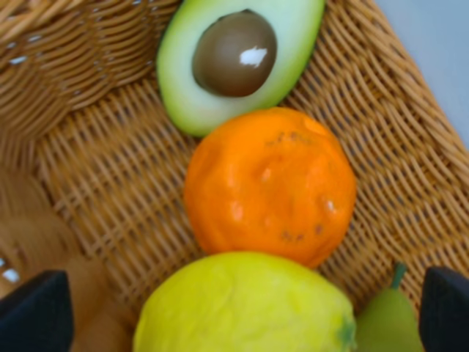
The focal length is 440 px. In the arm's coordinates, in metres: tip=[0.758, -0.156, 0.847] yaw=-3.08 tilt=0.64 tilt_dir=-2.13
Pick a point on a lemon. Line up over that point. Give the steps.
Lemon: pixel (245, 304)
Going straight down, the gripper lands at: (192, 275)
Error right in the picture ≈ 0.012 m
Error up in the picture ≈ -0.009 m
Picture right, in the arm's axes = (cos(yaw), sin(yaw)) = (cos(-3.08), sin(-3.08)) = (-0.998, -0.062)
Picture up, in the arm's axes = (-sin(yaw), cos(yaw)) = (0.062, -0.998)
Move = error right · picture right + error up · picture up = 0.012 · (-0.998, -0.062) + (-0.009) · (0.062, -0.998) = (-0.013, 0.008) m
Goal = tip + move = (0.758, -0.156) + (-0.013, 0.008) = (0.745, -0.148) m
Length of the move = √((-0.013)² + 0.008²) = 0.015 m
Lined up already (within 0.02 m)? 0.015 < 0.02, so yes
